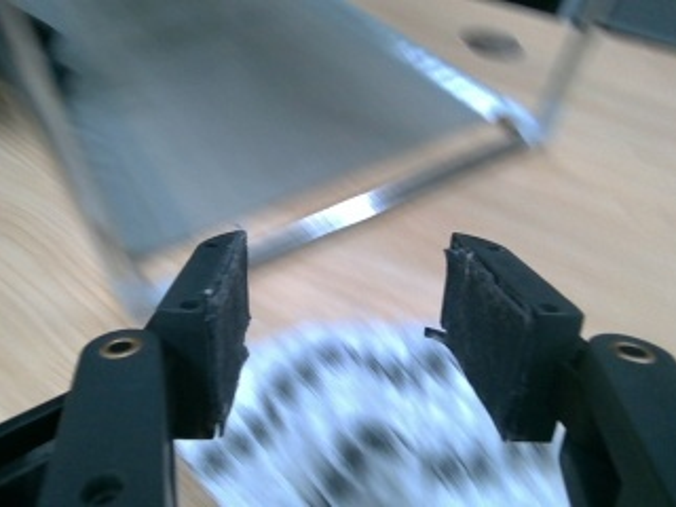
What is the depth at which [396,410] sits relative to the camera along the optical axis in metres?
0.181

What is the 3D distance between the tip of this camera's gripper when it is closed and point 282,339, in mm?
93

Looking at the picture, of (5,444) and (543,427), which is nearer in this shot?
(5,444)

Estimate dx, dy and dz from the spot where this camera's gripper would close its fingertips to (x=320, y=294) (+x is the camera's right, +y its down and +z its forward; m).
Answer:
(-0.010, 0.011, 0.101)

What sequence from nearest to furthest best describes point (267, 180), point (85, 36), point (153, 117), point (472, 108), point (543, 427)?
point (543, 427), point (267, 180), point (153, 117), point (472, 108), point (85, 36)

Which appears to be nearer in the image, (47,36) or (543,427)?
(543,427)

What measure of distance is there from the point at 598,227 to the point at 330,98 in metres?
0.185

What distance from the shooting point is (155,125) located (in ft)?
0.938

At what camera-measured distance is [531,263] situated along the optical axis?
23.8 centimetres

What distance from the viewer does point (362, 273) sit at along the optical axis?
22.4cm

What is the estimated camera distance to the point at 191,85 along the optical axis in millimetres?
319

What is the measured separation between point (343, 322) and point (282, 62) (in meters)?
0.230

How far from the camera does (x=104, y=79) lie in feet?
1.039

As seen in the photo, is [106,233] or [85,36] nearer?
[106,233]

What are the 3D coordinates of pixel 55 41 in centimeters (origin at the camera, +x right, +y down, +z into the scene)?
(-20.1, -15.1, 31.2)

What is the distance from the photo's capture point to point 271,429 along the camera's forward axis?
172 millimetres

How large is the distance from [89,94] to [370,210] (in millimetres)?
213

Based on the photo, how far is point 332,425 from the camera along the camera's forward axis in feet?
0.574

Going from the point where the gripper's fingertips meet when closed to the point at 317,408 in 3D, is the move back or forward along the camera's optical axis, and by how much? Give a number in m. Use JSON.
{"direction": "forward", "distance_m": 0.066}

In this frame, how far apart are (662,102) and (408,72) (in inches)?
7.37

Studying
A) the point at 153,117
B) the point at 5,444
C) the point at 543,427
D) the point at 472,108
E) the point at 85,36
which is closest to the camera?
the point at 5,444

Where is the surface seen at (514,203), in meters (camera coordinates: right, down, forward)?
(0.099, -0.028, 0.266)

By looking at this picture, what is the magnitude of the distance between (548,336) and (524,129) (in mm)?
272

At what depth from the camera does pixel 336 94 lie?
1.060 ft

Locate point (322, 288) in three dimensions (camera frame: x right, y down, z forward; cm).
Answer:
(-0.8, 1.6, 21.7)

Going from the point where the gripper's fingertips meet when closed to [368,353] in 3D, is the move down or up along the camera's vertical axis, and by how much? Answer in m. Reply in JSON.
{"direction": "down", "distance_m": 0.034}

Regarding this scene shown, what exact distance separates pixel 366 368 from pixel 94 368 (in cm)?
14.0
